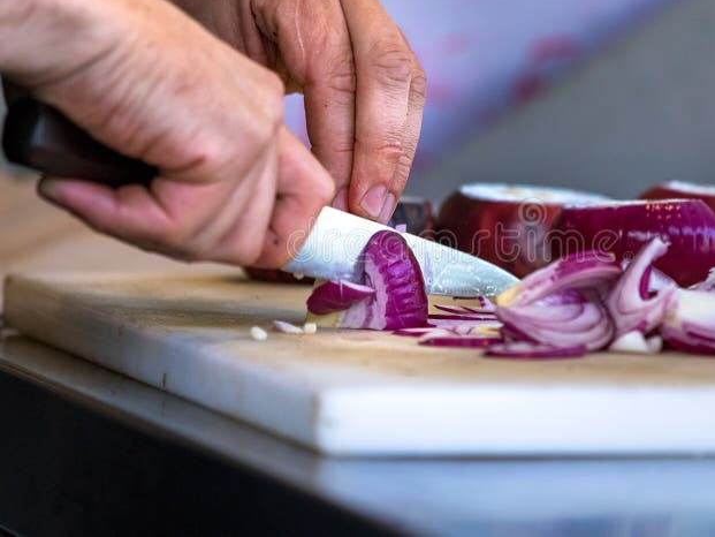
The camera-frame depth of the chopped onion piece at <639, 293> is 0.658m.
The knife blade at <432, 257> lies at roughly 0.758m from the camera.
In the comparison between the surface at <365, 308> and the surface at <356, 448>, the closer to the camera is the surface at <356, 448>.
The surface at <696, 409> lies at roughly 0.586m from the camera.
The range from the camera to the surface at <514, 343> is 0.644m.
